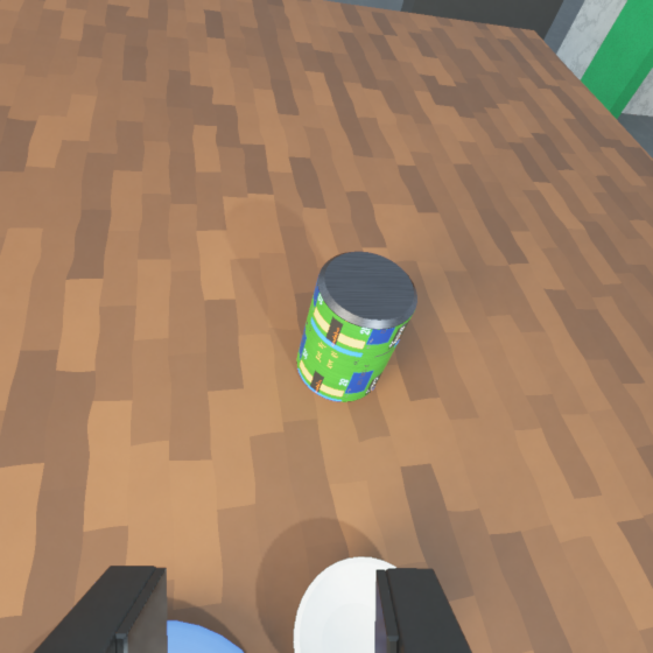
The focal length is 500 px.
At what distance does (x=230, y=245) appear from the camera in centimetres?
51.1

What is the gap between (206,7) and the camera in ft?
2.74

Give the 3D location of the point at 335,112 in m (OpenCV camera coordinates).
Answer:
(0.012, -0.302, 0.710)

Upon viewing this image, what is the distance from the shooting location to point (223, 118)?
25.47 inches

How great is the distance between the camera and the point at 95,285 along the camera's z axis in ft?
1.47

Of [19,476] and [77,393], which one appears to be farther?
[77,393]

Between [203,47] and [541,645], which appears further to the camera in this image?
[203,47]

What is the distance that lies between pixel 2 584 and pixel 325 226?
416mm

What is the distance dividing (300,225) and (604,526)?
39.7 cm

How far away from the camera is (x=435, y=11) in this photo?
170.6 cm

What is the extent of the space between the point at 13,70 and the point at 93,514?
0.57 meters

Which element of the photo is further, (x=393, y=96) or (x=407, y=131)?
(x=393, y=96)

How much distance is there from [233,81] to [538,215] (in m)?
0.46

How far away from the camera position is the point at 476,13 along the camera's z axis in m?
1.74

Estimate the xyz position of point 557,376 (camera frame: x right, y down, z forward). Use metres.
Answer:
(0.225, 0.048, 0.489)

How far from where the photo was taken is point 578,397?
47.8 centimetres

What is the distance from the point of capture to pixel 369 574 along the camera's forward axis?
32.7 cm
